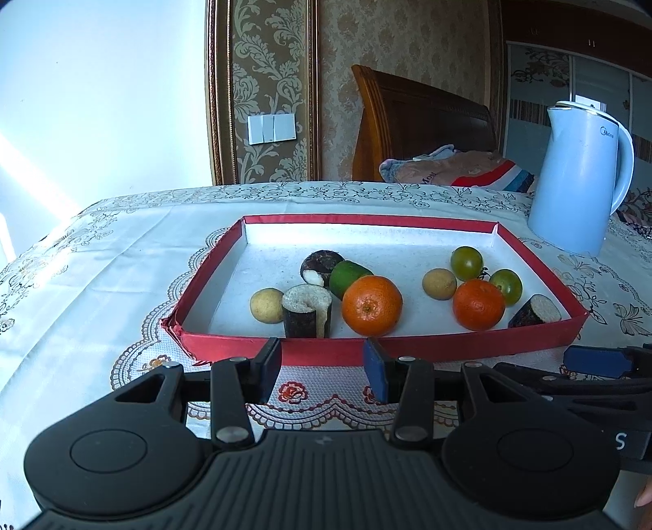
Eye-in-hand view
How far would I have to move to get from the point at (106, 264) to the point at (489, 177) in a straight line (centimetres)? Roughly is fine. Spell it out.
one hundred forty-nine centimetres
What depth does the camera see the point at (229, 23) at (centimetres)? Roughly is fine. Spell it out.
sixty-two centimetres
Calculate the distance from the point at (142, 200) to the point at (278, 58). Measure in centimetres. Roughly is fine. Spell it out.
sixty-one centimetres
Camera-to-point at (315, 158) range (centimetres)? Roughly is fine. Spell it out.
one hundred five centimetres
Is the point at (142, 200) less than 100 centimetres from the camera?
yes
depth of the point at (214, 143)
Measure in centimetres. Roughly is fine. Spell it out.
seventy-six centimetres
how far away is the point at (229, 23) from the point at (315, 158)
Measure in centimetres. Roughly is fine. Spell it out.
fifty-seven centimetres
